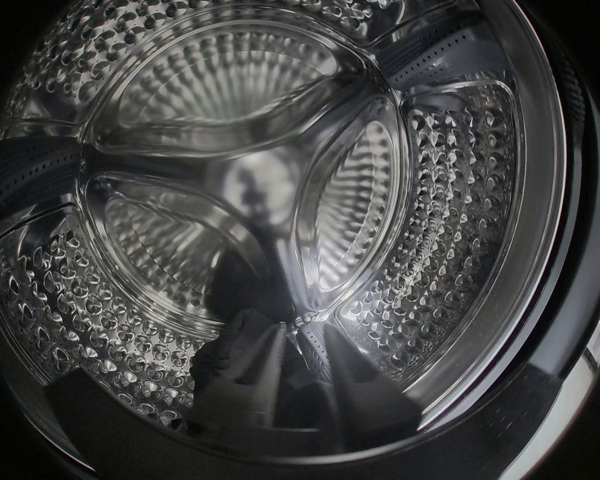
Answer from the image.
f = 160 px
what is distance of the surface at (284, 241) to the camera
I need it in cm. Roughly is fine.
Its depth is about 21cm.

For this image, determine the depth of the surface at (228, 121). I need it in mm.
The camera is 138mm from the surface at (228, 121).

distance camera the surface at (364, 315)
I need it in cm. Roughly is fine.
Estimated at 26cm.

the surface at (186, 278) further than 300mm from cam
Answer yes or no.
no

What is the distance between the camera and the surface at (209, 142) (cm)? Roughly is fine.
About 14cm.

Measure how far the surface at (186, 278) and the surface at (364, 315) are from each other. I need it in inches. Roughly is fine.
That's roughly 12in.

